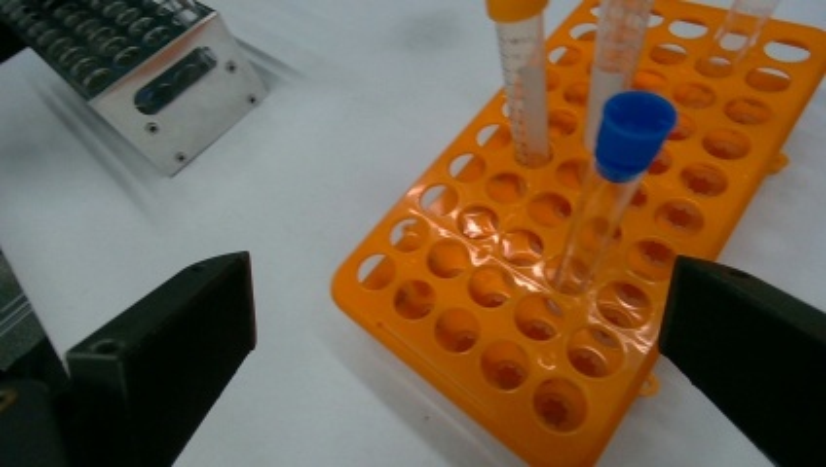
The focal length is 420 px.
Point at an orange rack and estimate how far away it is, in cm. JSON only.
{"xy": [538, 355], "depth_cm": 15.4}
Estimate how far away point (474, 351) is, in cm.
16.0
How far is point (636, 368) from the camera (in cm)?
14.5
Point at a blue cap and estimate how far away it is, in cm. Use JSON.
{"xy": [638, 113], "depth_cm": 10.1}
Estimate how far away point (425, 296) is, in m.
0.179
